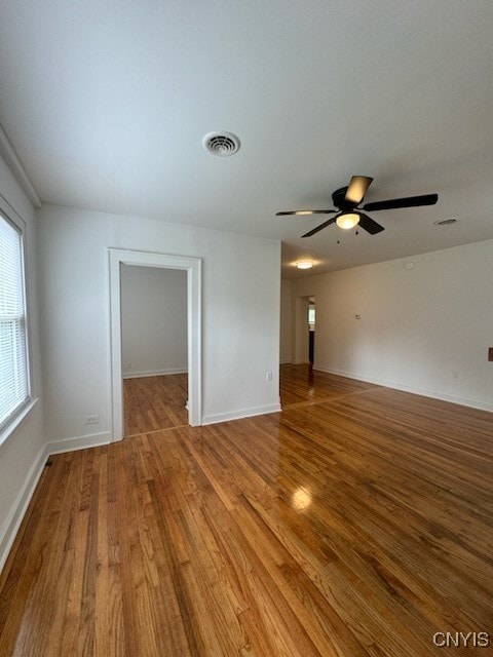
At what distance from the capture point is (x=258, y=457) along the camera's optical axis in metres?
2.62

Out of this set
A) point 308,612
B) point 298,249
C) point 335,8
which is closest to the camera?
point 335,8

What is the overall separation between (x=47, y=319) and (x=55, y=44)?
2280mm

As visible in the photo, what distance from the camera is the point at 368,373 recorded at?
5.72 metres

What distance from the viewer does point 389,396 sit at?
4656 millimetres

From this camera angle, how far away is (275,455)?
266 cm

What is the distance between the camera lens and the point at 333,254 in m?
4.70

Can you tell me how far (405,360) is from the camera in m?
5.02

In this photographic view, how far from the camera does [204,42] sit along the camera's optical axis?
1.08m

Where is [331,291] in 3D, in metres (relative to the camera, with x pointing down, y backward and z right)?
(-0.97, -6.57, 2.19)

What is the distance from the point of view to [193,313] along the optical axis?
3.32 meters

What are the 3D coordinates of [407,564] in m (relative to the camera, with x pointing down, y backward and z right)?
(1.37, -1.48, 0.94)

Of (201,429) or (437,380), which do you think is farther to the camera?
(437,380)

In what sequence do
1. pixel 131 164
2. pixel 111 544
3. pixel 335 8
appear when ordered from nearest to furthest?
pixel 335 8 < pixel 111 544 < pixel 131 164

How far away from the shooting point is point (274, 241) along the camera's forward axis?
3809 mm

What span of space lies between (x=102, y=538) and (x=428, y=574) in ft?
6.41

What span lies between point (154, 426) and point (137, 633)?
7.67 feet

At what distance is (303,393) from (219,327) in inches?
92.7

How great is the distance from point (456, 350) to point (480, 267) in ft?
4.51

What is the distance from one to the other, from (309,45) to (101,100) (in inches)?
42.5

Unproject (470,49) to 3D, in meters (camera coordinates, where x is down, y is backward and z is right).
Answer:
(-1.19, -1.09, 0.96)

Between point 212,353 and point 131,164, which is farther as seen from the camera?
point 212,353

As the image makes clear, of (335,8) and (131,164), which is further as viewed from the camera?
(131,164)
